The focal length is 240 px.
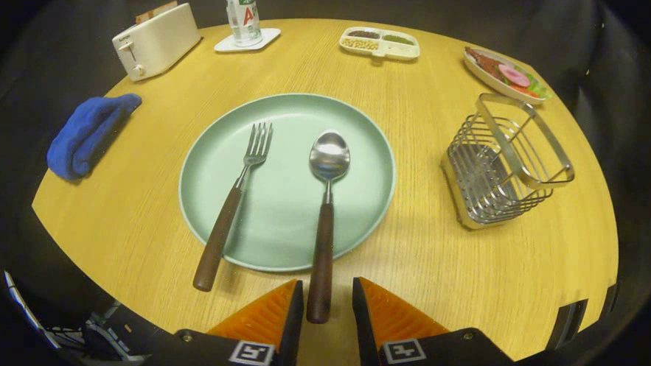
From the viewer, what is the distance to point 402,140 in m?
0.274

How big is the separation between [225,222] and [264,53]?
1.386 feet

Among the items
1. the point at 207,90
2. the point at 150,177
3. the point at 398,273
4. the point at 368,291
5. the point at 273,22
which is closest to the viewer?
the point at 368,291

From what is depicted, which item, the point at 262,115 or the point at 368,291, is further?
the point at 262,115

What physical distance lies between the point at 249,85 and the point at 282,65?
0.082 meters

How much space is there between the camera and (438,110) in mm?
303

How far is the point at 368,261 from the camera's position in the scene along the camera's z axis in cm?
20.1

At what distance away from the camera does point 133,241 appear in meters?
0.212

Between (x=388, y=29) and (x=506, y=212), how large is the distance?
0.606 metres

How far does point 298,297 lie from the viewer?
12.6 centimetres

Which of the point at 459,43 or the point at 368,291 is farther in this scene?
the point at 459,43

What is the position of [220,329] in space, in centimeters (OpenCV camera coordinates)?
(-4.7, 7.5, 8.2)

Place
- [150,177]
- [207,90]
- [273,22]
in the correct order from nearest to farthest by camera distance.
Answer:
[150,177] < [207,90] < [273,22]

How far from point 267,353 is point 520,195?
0.307m

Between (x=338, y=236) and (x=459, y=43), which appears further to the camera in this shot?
(x=459, y=43)

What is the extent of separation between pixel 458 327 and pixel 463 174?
169 mm

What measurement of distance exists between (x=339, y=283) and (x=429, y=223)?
10.8 centimetres

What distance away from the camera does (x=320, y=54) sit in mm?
405

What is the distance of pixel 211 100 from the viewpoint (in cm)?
34.0

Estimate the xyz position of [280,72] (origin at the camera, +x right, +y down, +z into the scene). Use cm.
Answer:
(-7.7, -21.9, 37.1)

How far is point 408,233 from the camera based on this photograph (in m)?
0.214

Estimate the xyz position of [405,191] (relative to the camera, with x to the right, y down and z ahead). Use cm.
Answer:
(8.2, 1.0, 23.8)

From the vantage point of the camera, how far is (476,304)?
0.549 ft
